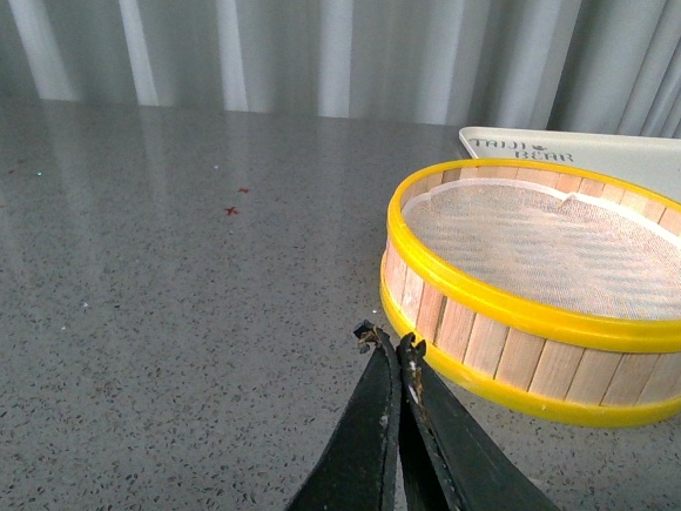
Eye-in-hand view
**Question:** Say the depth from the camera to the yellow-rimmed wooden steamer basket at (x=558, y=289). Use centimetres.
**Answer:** around 29.7 cm

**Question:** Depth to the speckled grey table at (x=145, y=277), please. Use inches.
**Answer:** around 13.3 in

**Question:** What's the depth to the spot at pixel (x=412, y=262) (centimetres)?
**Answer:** around 26.3 cm

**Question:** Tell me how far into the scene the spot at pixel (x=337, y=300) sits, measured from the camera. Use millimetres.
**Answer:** around 324 mm

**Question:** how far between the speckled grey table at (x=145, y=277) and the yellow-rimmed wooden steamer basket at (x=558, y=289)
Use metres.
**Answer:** around 0.283 m

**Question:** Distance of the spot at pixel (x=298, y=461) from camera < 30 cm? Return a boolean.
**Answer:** true

